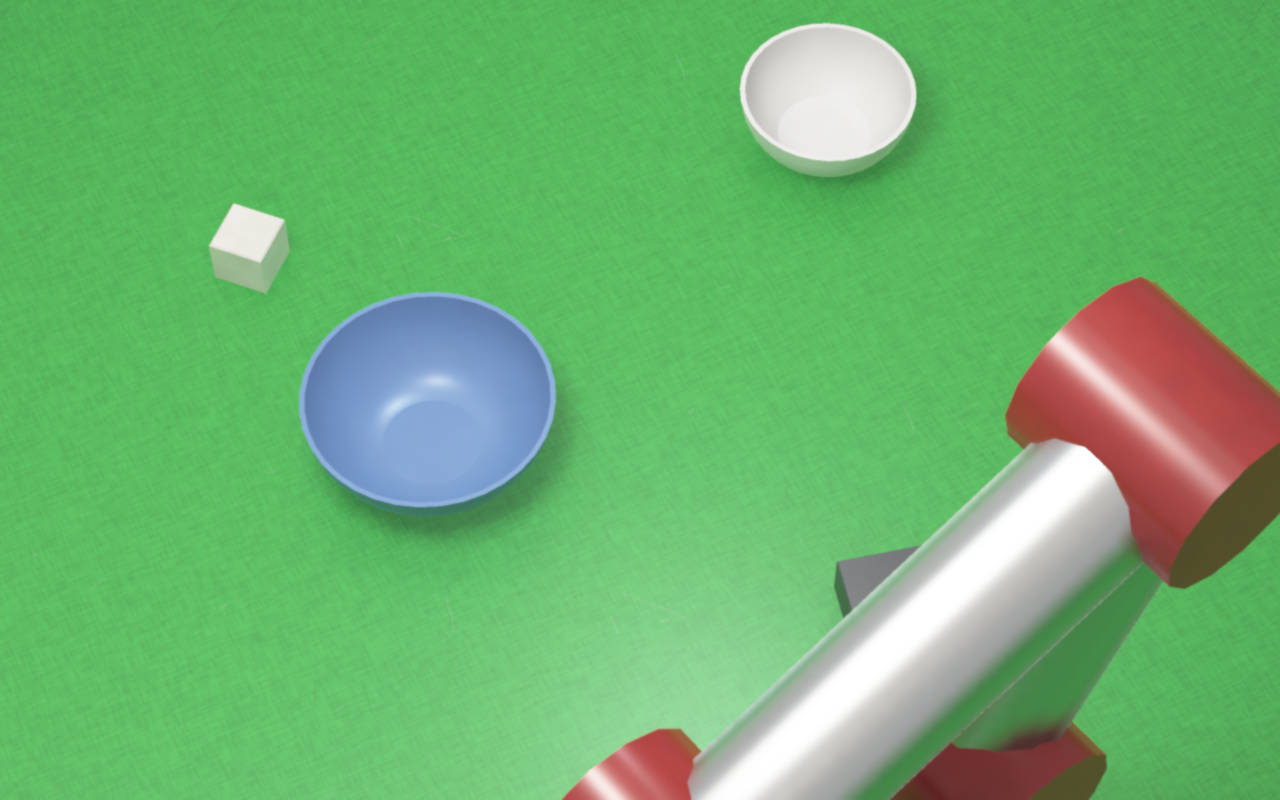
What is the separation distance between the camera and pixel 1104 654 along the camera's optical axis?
135.3cm

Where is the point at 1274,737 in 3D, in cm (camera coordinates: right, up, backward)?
(35.9, -19.1, -165.8)

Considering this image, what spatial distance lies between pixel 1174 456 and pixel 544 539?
1.820 ft

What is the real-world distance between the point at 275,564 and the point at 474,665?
13.6 cm

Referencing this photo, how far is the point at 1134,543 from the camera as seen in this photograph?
128.1 cm

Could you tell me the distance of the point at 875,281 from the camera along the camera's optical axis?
1.829m

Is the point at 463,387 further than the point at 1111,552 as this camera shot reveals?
Yes

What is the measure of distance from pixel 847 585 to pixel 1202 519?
0.445m

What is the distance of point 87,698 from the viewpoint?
1.669 meters

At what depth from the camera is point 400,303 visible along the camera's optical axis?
1.757m

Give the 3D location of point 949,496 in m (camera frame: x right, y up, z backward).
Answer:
(0.184, -0.057, -1.744)

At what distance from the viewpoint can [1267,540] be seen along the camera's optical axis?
5.670ft

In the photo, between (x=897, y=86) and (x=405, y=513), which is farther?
(x=897, y=86)

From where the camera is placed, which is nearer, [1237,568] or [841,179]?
[1237,568]

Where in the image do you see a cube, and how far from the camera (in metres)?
[249, 248], 1.798 metres

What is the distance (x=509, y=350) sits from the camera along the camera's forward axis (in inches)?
69.31

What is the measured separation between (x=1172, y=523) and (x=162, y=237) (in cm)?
80.8

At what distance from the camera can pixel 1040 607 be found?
50.35 inches
